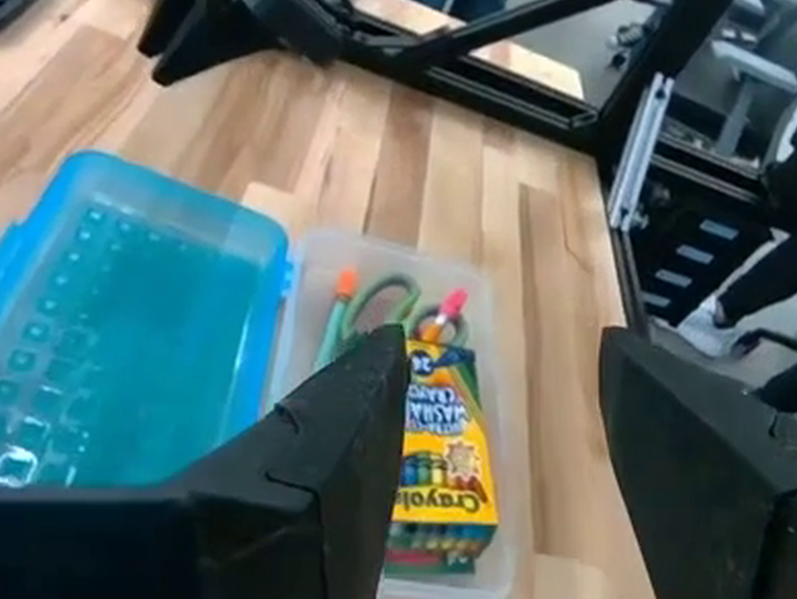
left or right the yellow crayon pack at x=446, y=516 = left
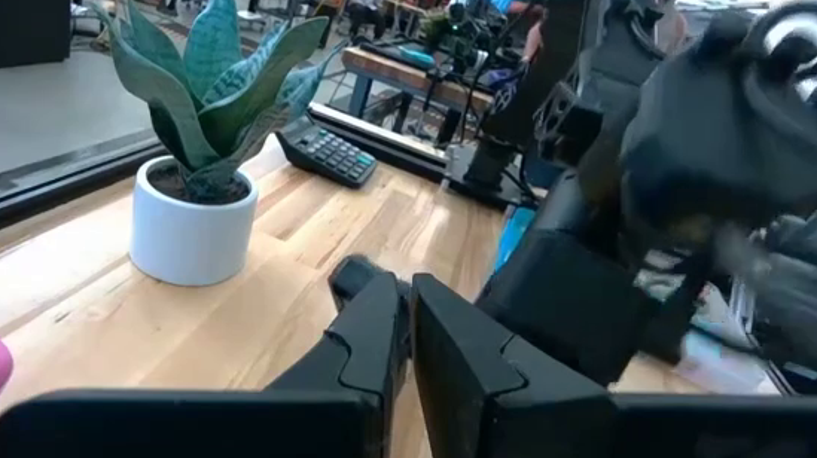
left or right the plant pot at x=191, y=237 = left
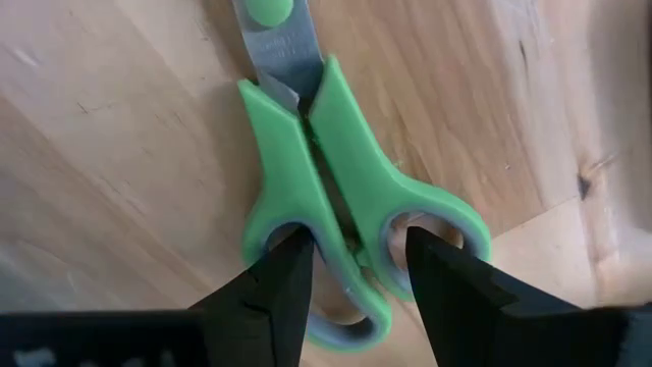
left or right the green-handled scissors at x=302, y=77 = left
